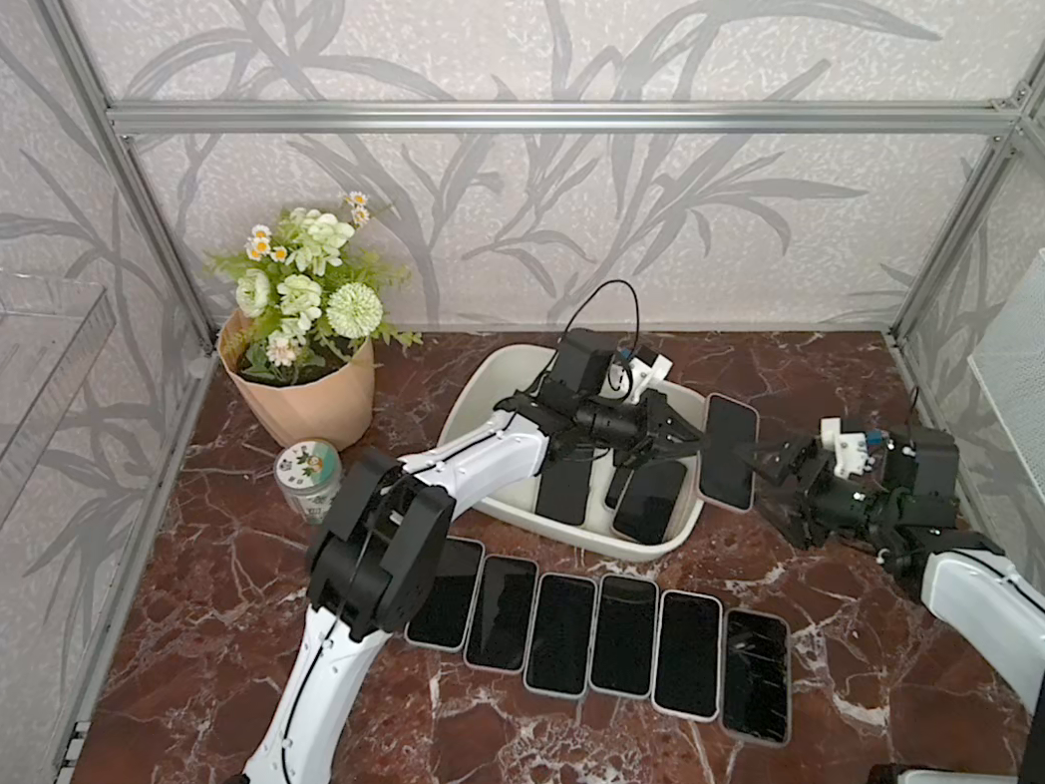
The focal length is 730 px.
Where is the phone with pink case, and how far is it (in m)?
(502, 612), 0.572 m
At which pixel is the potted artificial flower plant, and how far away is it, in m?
(298, 349), 0.949 m
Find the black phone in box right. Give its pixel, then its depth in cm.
(646, 508), 116.3 cm
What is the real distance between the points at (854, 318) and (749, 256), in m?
0.251
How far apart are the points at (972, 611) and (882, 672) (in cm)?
34.9
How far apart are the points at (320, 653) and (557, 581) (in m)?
0.398
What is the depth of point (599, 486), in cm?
103.5
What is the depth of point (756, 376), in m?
1.172
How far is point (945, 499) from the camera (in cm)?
68.6
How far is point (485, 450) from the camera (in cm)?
68.1
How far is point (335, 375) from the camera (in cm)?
93.4
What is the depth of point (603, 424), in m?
0.837
